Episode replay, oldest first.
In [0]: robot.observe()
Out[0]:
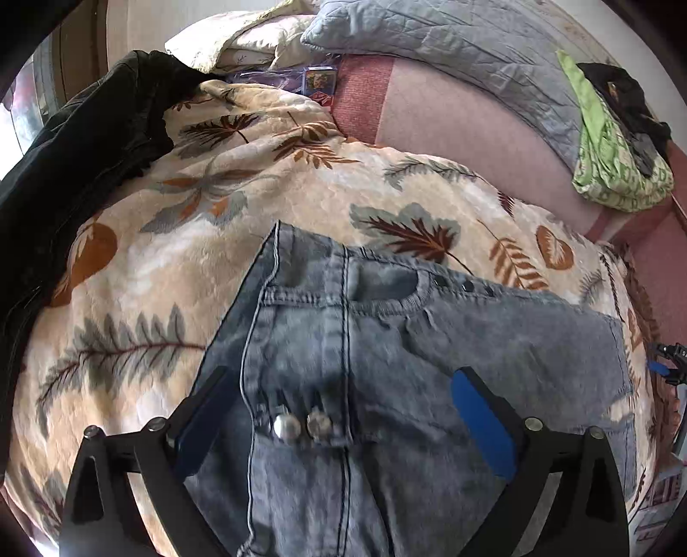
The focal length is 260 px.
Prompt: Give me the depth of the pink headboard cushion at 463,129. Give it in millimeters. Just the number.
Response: 391

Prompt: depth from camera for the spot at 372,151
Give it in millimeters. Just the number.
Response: 355

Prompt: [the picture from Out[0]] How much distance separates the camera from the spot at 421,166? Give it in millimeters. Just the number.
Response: 356

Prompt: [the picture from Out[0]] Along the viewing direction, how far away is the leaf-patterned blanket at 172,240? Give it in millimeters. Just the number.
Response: 198

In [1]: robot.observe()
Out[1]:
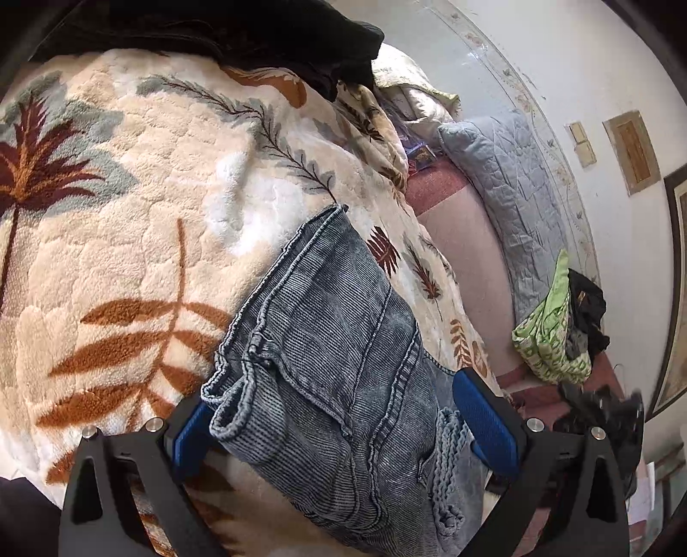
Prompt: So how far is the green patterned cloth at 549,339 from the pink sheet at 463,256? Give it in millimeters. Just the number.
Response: 357

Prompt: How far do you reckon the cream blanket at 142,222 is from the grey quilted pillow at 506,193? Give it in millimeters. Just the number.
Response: 722

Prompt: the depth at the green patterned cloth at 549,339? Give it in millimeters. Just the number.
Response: 570

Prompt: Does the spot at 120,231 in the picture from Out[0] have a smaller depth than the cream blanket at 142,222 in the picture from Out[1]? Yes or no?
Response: no

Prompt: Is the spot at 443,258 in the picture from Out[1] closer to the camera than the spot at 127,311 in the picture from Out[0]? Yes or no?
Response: no

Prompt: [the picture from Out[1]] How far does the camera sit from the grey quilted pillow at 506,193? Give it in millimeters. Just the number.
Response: 545

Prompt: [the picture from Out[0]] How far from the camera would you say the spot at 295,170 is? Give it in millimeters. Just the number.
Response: 285

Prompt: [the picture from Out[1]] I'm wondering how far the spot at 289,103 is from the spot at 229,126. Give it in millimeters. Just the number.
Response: 115

